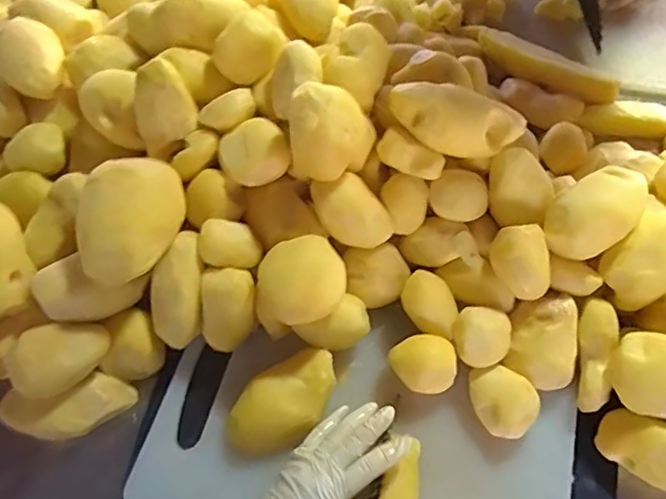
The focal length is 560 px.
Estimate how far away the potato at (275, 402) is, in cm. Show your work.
Edge pixels: (235, 450), (332, 354)
True size ≈ 12.7 cm
Size in pixels = √((332 - 235)² + (450 - 354)²) = 136 px
Depth = focal length × true size / size in pixels = 560 × 12.7 / 136 = 52.3 cm
